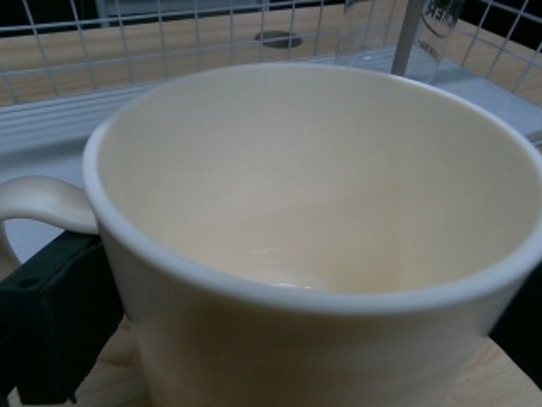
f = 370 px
The distance from the camera to the mug at (319, 204) comes out to 12.6 cm.
The distance from the camera to the surface at (51, 302) comes out to 6.0 cm.
The distance from the camera to the surface at (136, 182) comes out to 8.7 cm.
The distance from the camera to the surface at (77, 53) comes out to 32.2 cm.
The distance from the camera to the surface at (481, 133) comes out to 8.6 cm.
The distance from the camera to the surface at (68, 379) comes out to 6.6 cm.
The surface at (254, 131) is at a depth of 11.0 cm.
